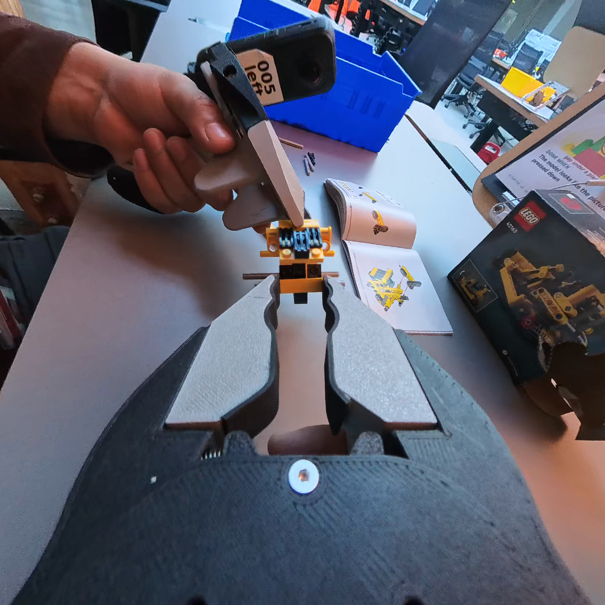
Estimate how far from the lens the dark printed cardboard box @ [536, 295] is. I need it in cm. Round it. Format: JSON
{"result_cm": 23}

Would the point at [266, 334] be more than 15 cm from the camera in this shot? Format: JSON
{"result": false}

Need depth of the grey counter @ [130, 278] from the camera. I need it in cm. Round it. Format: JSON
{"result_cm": 19}

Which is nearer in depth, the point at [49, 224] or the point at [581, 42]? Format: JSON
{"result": "point at [49, 224]"}

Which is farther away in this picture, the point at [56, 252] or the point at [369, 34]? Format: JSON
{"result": "point at [369, 34]"}

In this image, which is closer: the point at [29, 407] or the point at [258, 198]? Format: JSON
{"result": "point at [29, 407]"}

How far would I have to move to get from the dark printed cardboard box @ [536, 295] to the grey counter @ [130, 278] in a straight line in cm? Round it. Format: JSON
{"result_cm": 34}

